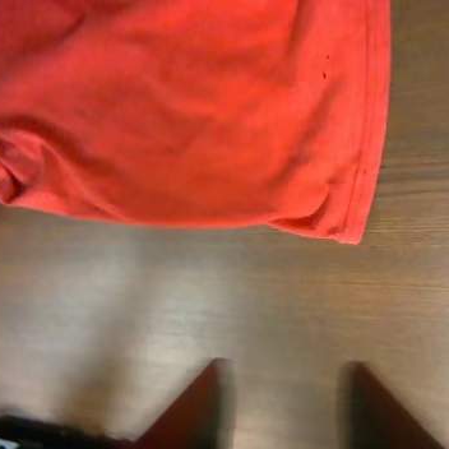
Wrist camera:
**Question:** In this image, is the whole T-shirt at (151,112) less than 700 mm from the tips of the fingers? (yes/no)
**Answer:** Yes

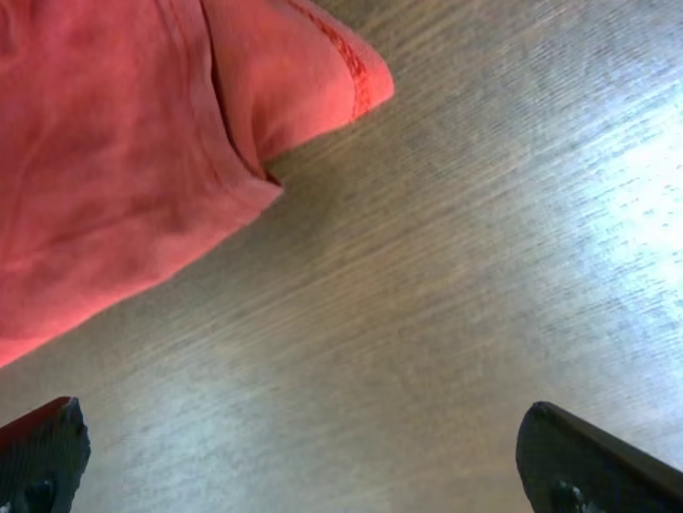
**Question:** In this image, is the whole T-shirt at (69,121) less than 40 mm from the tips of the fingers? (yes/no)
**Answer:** No

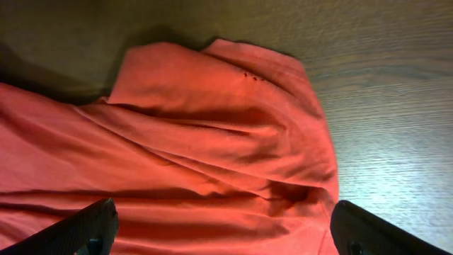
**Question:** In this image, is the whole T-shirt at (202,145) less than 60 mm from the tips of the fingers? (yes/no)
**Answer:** No

